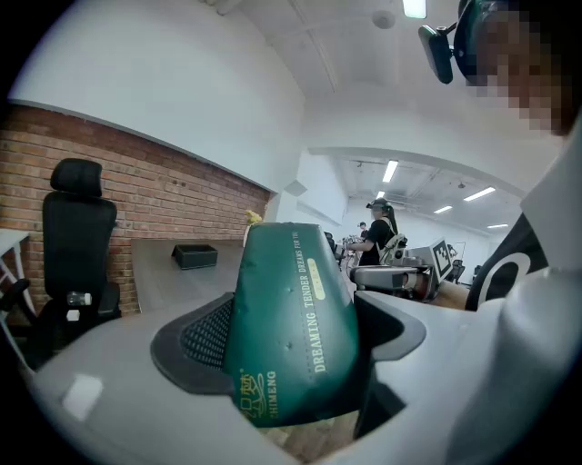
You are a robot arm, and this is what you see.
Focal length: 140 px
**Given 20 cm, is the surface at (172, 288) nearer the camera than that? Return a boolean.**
False

